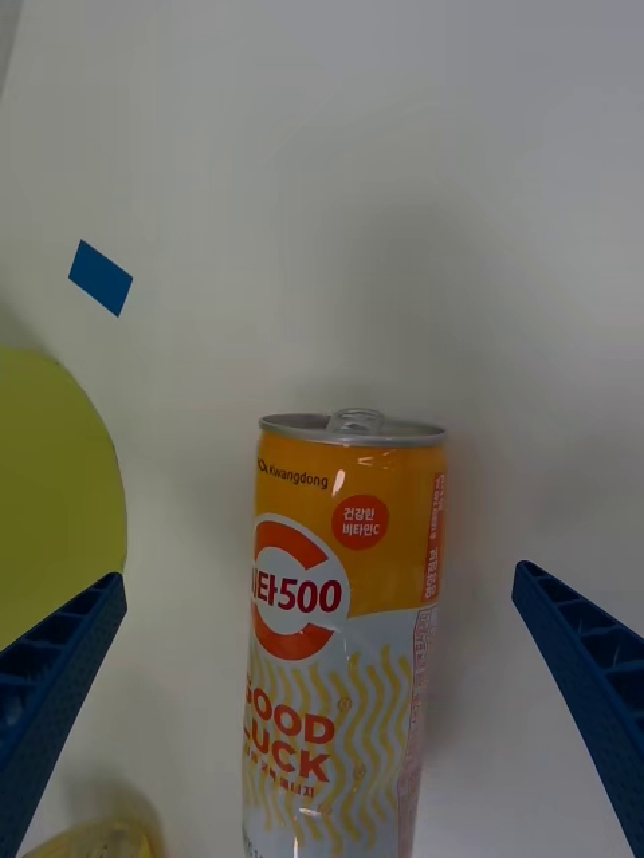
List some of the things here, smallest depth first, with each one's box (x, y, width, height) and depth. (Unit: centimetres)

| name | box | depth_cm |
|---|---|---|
| orange and white can | [243, 409, 204, 449] | 12.3 |
| yellow translucent object | [0, 347, 126, 305] | 20.1 |
| blue tape piece | [68, 240, 65, 76] | 22.9 |

